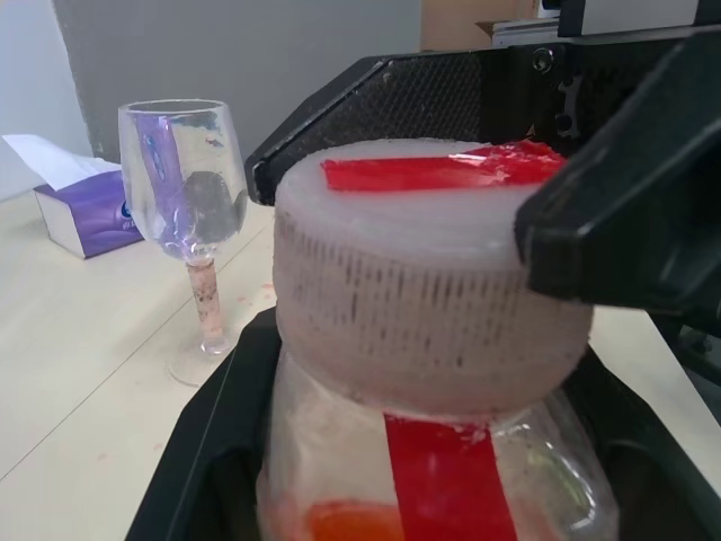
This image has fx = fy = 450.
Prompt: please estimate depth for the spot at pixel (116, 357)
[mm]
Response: About 321 mm

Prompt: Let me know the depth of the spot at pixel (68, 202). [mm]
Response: About 427 mm

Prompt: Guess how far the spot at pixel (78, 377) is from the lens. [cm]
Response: About 30.2 cm

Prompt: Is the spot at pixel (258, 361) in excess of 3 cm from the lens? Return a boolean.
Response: True

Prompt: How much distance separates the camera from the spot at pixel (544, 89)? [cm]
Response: About 9.7 cm

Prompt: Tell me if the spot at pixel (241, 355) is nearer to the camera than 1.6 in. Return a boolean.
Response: False

